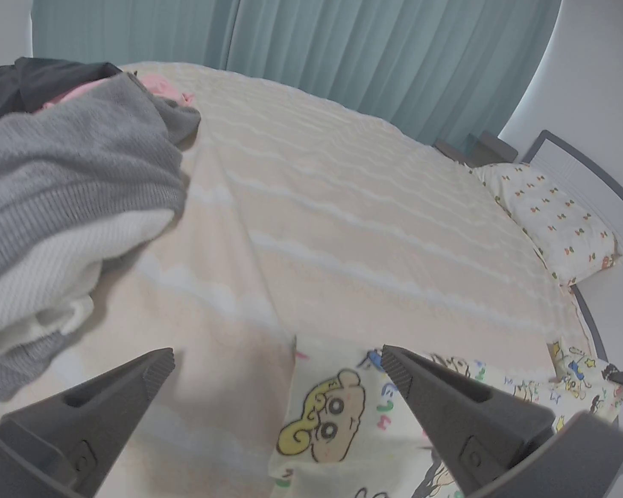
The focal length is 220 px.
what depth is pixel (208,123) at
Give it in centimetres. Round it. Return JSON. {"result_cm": 29}
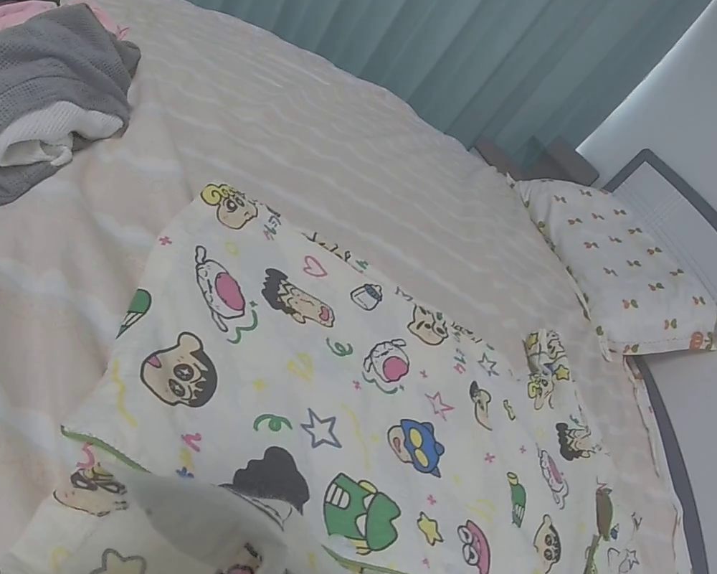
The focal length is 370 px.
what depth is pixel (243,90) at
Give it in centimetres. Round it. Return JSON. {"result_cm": 53}
